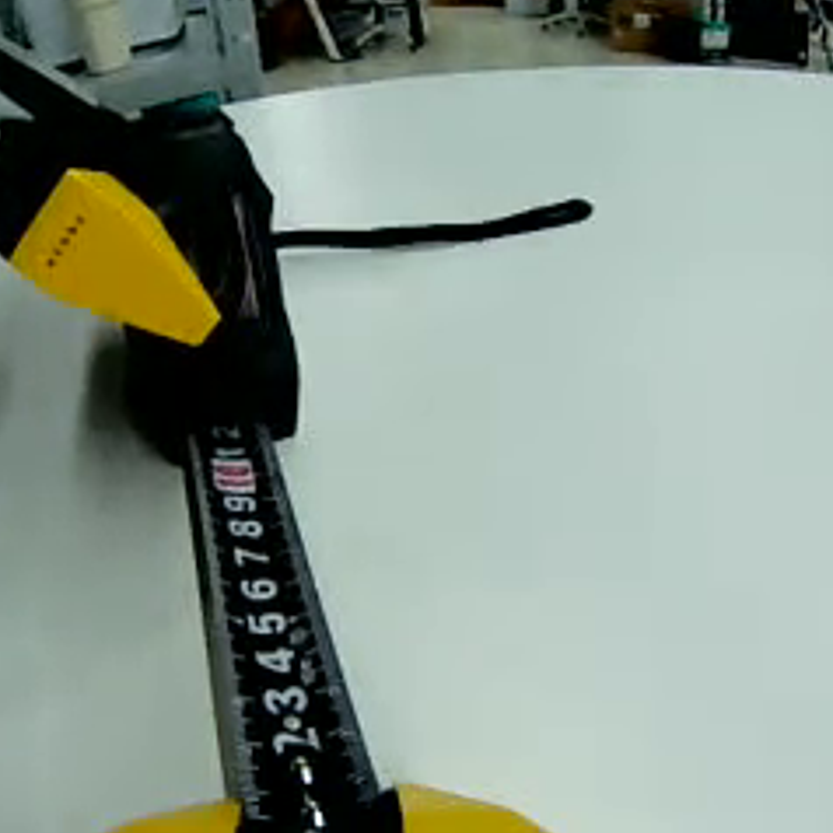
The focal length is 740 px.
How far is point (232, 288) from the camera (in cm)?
19.6
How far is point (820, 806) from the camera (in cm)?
11.0
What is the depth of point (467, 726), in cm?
13.9
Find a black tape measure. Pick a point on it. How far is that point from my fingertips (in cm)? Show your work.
Where the fingertips would meet: at (347, 782), depth ≈ 12.5 cm
Black tape measure: at (295, 761), depth ≈ 12.0 cm
Forward = object depth - fingertip depth = 12.0 - 12.5 = -0.5 cm
Right of the fingertips ≈ -0.9 cm
Down from the fingertips ≈ -0.7 cm
Straight-line distance = √(forward² + right² + down²) = √((-0.5)² + (-0.9)² + (-0.7)²) = 1.2 cm
